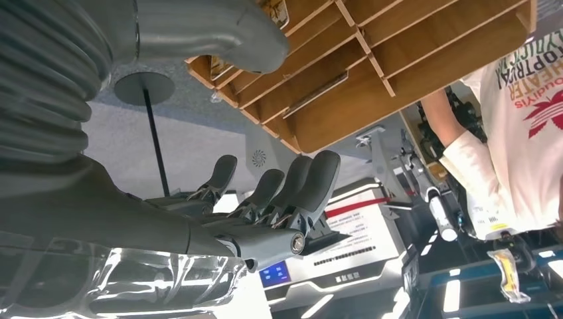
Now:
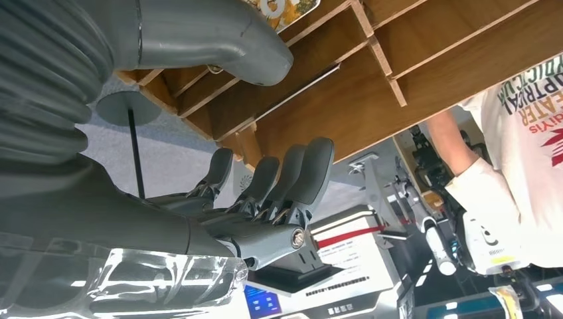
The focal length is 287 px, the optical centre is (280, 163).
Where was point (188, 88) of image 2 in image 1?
[245, 89]
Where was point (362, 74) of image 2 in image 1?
[364, 72]
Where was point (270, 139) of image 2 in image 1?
[296, 120]
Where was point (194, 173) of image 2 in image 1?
[206, 149]
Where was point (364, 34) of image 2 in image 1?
[364, 52]
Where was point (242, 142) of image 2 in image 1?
[277, 124]
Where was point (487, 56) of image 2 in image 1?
[452, 61]
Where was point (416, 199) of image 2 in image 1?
[421, 170]
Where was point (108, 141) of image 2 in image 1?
[125, 120]
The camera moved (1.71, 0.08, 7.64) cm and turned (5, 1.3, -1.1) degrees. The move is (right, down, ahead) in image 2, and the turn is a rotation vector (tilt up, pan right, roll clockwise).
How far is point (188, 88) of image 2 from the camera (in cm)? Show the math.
Same point in image 1: (245, 89)
Lens distortion: small
With the camera's turn undone = (245, 89) rotated by (-5, -1.3, 1.1) degrees = (240, 114)
Parallax in x = 240 - 188 = 52 px
Pixels from centre = 240 - 280 = -40 px
Depth = (focal length * move right - pixels from centre * move ahead) / parallax = (287 * 1.71 - (-40) * 7.64) / 52 = (490.77 - (-305.6)) / 52 = 796.37 / 52 = 15.3 cm
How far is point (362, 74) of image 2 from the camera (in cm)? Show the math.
Same point in image 1: (364, 72)
Lens distortion: small
With the camera's turn undone = (364, 72) rotated by (-5, -1.3, 1.1) degrees = (357, 101)
Parallax in y = 101 - 74 = 27 px
Pixels from centre = 101 - 163 = -62 px
Depth = (focal length * move down - pixels from centre * move ahead) / parallax = (287 * 0.08 - (-62) * 7.64) / 27 = (22.96 - (-473.68)) / 27 = 496.64 / 27 = 18.4 cm
